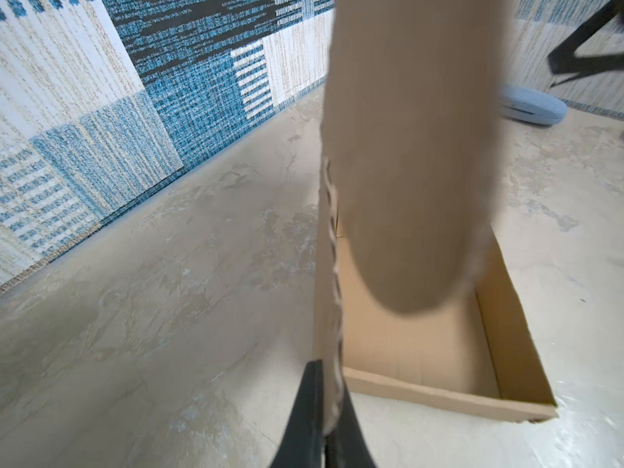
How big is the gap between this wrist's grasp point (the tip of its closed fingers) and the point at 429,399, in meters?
0.14

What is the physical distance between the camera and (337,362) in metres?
0.07

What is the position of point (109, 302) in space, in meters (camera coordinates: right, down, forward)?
(-0.205, 0.065, 0.277)

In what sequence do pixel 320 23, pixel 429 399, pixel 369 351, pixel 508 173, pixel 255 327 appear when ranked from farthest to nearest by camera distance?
pixel 320 23 > pixel 508 173 > pixel 255 327 > pixel 369 351 > pixel 429 399

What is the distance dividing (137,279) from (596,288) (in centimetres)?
48.1

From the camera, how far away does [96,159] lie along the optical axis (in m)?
0.33

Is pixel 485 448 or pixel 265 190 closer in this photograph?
pixel 485 448

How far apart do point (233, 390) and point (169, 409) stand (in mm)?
50

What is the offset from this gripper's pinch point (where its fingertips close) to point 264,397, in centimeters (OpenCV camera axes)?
(-4.1, 7.6, 12.4)

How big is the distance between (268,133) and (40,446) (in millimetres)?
413

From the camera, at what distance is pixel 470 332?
0.776 ft

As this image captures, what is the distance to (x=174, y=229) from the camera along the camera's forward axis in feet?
1.08

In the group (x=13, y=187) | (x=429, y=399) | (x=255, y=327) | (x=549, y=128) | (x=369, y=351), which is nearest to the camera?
(x=429, y=399)

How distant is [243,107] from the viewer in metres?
0.46

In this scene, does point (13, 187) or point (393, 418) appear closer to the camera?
point (393, 418)

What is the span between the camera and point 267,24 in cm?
43.3

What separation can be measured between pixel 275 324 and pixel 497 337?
19.7cm

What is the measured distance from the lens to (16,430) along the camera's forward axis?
216 mm

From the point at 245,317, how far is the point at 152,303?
3.89 inches

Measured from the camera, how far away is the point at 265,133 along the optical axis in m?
0.45

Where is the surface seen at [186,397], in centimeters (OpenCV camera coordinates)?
(-10.2, 12.5, 22.3)

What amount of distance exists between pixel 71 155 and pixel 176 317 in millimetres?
219

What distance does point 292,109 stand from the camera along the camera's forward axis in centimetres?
49.3

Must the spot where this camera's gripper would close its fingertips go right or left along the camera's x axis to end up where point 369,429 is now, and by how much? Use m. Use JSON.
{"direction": "right", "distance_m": 0.042}

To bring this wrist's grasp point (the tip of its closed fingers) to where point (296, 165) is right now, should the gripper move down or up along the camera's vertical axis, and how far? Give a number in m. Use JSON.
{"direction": "up", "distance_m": 0.145}

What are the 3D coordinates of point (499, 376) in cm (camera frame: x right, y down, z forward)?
(15.5, 10.9, 21.4)

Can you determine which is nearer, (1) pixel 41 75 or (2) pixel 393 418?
(2) pixel 393 418
